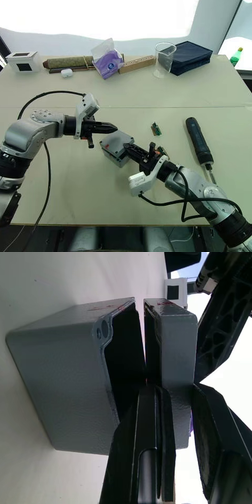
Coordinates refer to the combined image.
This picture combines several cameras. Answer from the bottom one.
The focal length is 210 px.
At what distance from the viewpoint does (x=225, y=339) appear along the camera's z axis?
0.122m

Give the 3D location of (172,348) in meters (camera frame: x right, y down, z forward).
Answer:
(0.020, -0.012, 0.083)

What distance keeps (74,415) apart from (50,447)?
30mm

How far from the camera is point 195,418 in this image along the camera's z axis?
85 millimetres

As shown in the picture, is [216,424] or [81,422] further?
[81,422]

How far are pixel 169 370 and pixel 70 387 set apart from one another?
43mm

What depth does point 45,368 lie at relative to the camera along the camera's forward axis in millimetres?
84

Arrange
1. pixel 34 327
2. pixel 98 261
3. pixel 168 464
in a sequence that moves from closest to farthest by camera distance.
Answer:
pixel 168 464, pixel 34 327, pixel 98 261

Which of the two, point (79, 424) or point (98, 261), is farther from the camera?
point (98, 261)

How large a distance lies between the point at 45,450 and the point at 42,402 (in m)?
0.030

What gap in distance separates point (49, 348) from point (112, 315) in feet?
0.117

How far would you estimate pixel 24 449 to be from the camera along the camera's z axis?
0.095 m

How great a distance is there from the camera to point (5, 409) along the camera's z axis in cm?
8.5

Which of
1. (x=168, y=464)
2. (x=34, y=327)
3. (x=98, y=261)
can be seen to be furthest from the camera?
(x=98, y=261)

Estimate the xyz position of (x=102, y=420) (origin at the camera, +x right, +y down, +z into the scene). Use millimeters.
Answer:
(-11, 19, 95)

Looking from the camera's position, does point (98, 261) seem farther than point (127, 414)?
Yes

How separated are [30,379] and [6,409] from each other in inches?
0.59

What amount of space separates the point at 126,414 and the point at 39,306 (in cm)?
6.9

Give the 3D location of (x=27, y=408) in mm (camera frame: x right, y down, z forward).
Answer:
(-44, 14, 95)

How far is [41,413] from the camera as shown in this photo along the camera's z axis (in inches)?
3.75

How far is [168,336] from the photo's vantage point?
0.268ft

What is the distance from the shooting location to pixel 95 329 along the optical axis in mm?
80

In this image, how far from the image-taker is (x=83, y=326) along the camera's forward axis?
0.257 ft
